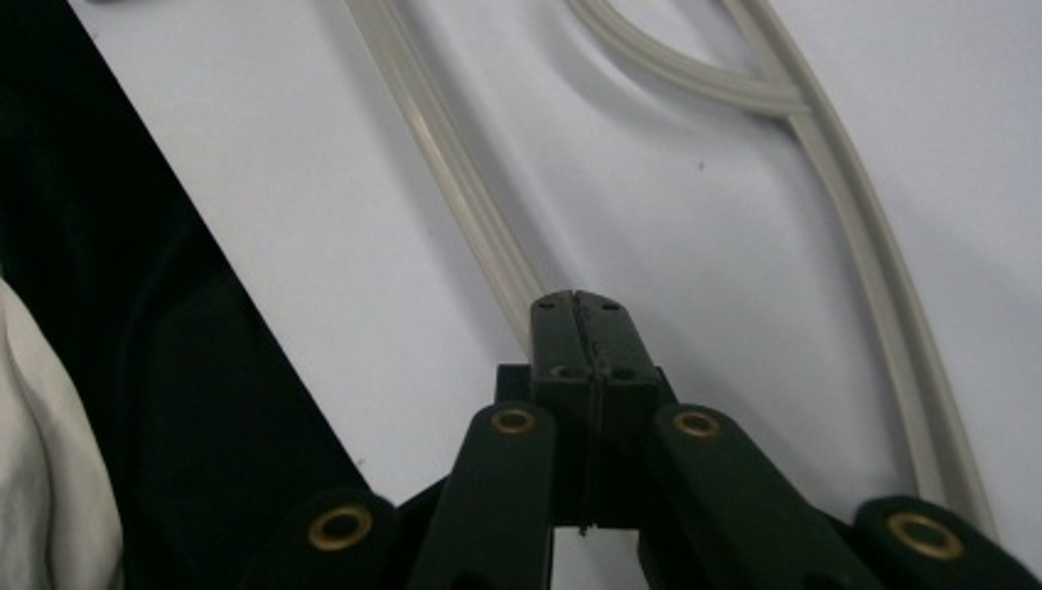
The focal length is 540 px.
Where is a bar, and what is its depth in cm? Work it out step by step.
Location: (453, 185)
Endpoints: (435, 177), (470, 159)
Size in pixels = sqrt((470 - 435)^2 + (177 - 159)^2) = 39 px
Real size ≈ 1.1 cm
Distance from the camera = focal length * real size / size in pixels = 540 * 1.1 / 39 = 15.2 cm
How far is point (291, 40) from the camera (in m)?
0.185
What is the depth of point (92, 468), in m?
0.176
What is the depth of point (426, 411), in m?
0.135
